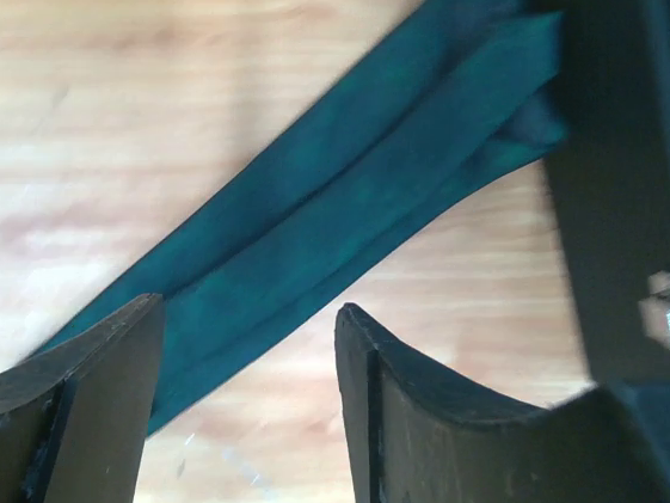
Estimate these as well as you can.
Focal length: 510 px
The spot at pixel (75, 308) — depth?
Roughly 0.219 m.
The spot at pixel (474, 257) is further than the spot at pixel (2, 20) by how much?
Roughly 0.064 m.
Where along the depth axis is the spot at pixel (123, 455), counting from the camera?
Roughly 0.106 m.
